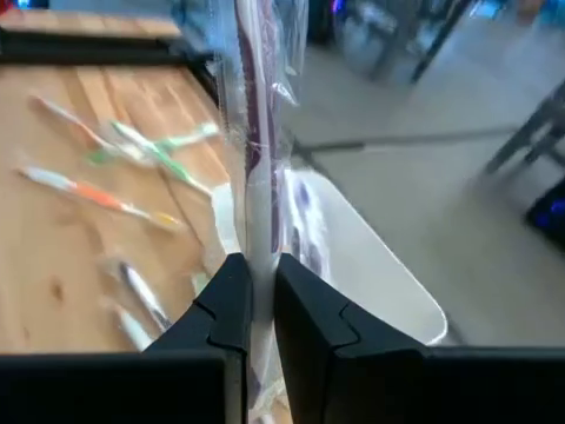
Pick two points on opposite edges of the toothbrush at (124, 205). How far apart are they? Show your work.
Actual size: about 18.2 cm
Opposite edges: (20, 167), (182, 227)
Size in pixels = sqrt((182 - 20)^2 + (227 - 167)^2) = 173 px
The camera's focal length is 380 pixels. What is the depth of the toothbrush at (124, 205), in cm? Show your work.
Depth = focal length * actual size / size in pixels = 380 * 18.2 / 173 = 40.0 cm
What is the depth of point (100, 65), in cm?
58.3
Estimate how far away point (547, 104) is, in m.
2.161
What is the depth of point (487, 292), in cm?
174.7
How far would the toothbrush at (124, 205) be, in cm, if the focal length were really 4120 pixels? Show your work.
Depth = focal length * actual size / size in pixels = 4120 * 18.2 / 173 = 433.4 cm
